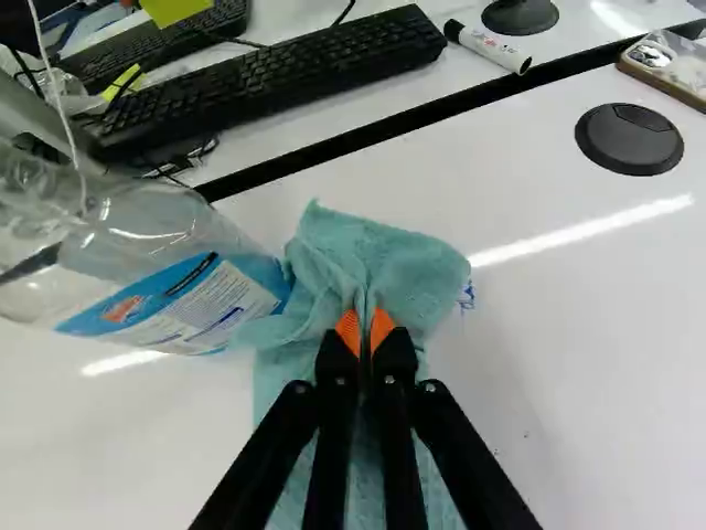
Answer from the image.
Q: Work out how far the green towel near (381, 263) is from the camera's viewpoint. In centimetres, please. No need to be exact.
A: Its depth is about 16 centimetres.
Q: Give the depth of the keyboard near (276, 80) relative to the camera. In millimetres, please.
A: Looks like 309 millimetres.
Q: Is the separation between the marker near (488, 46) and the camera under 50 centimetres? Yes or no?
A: Yes
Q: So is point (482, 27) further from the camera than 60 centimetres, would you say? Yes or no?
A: No
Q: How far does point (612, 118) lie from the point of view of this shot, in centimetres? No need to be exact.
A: It's about 24 centimetres away.
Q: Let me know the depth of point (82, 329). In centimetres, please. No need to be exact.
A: Its depth is about 13 centimetres.
